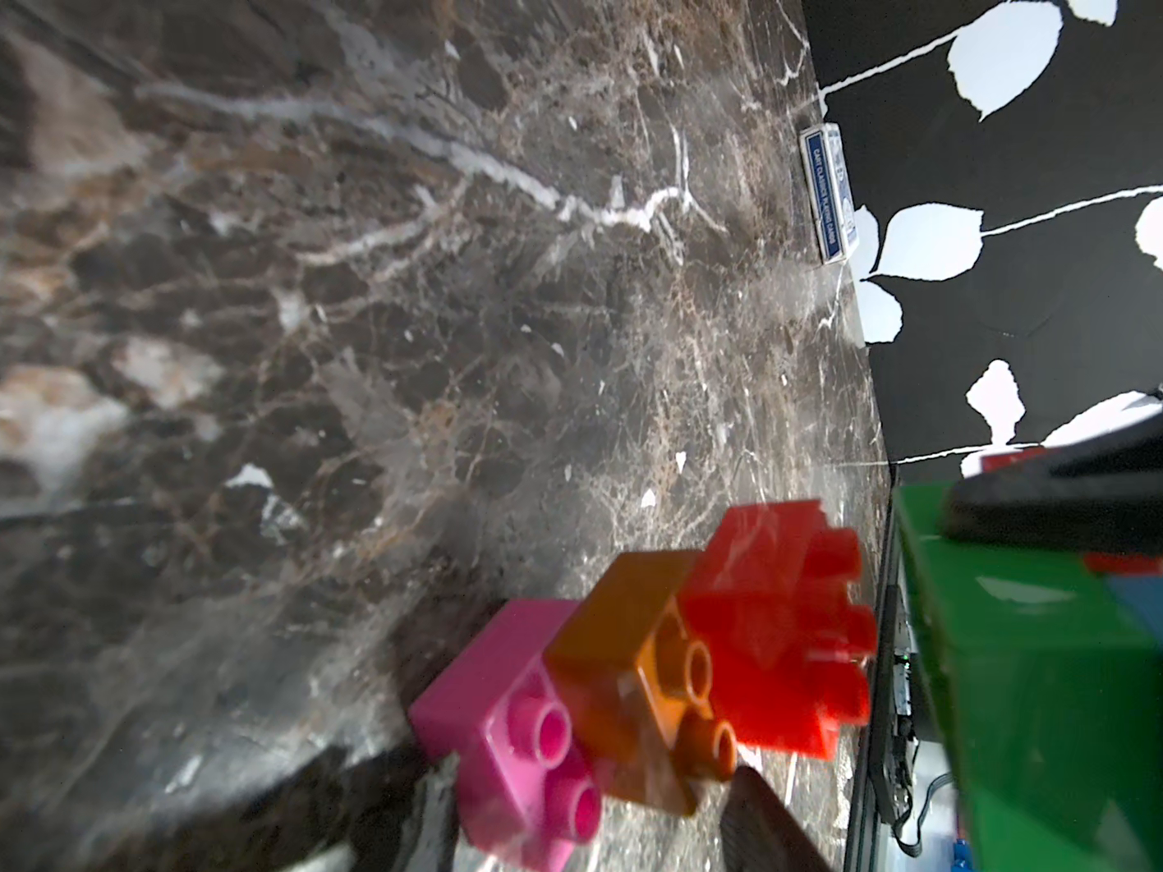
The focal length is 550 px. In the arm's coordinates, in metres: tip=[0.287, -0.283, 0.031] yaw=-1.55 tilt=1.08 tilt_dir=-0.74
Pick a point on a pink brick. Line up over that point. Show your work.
Pink brick: pixel (489, 713)
Going straight down, the gripper lands at: (577, 790)
Gap right in the picture ≈ -0.019 m
Gap up in the picture ≈ 0.014 m
Picture right, in the arm's axes = (cos(yaw), sin(yaw)) = (cos(-1.55), sin(-1.55)) = (0.021, -1.000)
Picture up, in the arm's axes = (-sin(yaw), cos(yaw)) = (1.000, 0.021)
Move = gap right × picture right + gap up × picture up = -0.019 × (0.021, -1.000) + 0.014 × (1.000, 0.021) = (0.014, 0.019) m
New position = tip + move = (0.287, -0.283) + (0.014, 0.019) = (0.301, -0.264) m
Distance to move = √(0.014² + 0.019²) = 0.024 m
Lined up already (within 0.02 m)? 0.024 ≥ 0.02, so no
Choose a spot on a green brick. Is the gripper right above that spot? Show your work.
Green brick: pixel (1053, 686)
Going straight down, the gripper lands at: (577, 790)
Gap right in the picture ≈ 0.001 m
Gap up in the picture ≈ 0.021 m
Picture right, in the arm's axes = (cos(yaw), sin(yaw)) = (cos(-1.55), sin(-1.55)) = (0.021, -1.000)
Picture up, in the arm's axes = (-sin(yaw), cos(yaw)) = (1.000, 0.021)
Move = gap right × picture right + gap up × picture up = 0.001 × (0.021, -1.000) + 0.021 × (1.000, 0.021) = (0.021, -0.001) m
New position = tip + move = (0.287, -0.283) + (0.021, -0.001) = (0.308, -0.284) m
Distance to move = √(0.021² + (-0.001)²) = 0.021 m
Lined up (within 0.02 m)? 0.021 ≥ 0.02, so no
